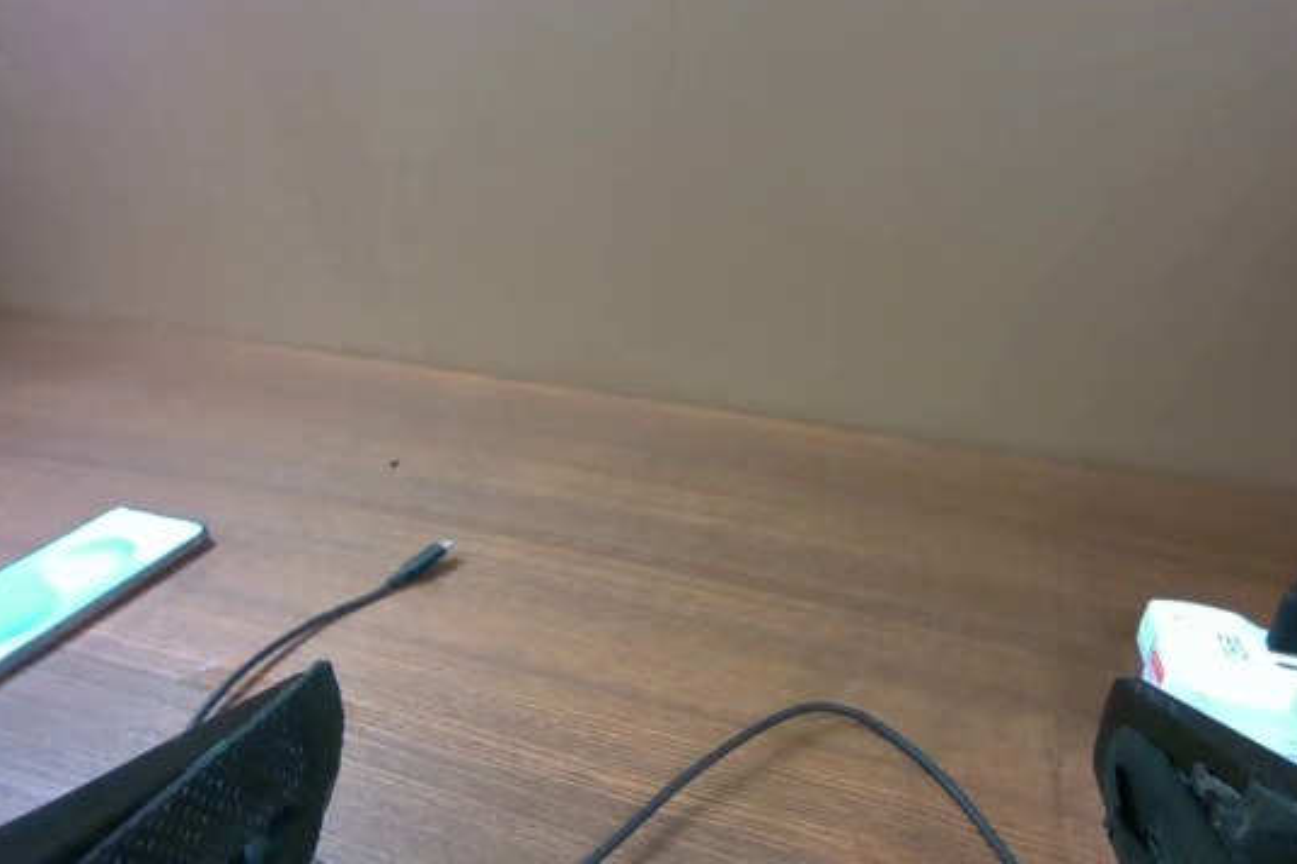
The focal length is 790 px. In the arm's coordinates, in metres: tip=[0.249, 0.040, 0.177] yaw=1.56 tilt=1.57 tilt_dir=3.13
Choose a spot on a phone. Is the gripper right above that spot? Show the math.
Phone: at (37, 598)
Spot straight below the gripper: below the picture
Gap right in the picture ≈ -0.330 m
Gap up in the picture ≈ 0.238 m
Picture right, in the arm's axes = (cos(yaw), sin(yaw)) = (cos(1.56), sin(1.56)) = (0.011, 1.000)
Picture up, in the arm's axes = (-sin(yaw), cos(yaw)) = (-1.000, 0.011)
Move = gap right * picture right + gap up * picture up = -0.330 * (0.011, 1.000) + 0.238 * (-1.000, 0.011) = (-0.242, -0.327) m
Target = tip + move = (0.249, 0.040) + (-0.242, -0.327) = (0.007, -0.287) m
Length of the move = sqrt((-0.242)^2 + (-0.327)^2) = 0.407 m
Lined up (within 0.02 m)? 0.407 >= 0.02, so no
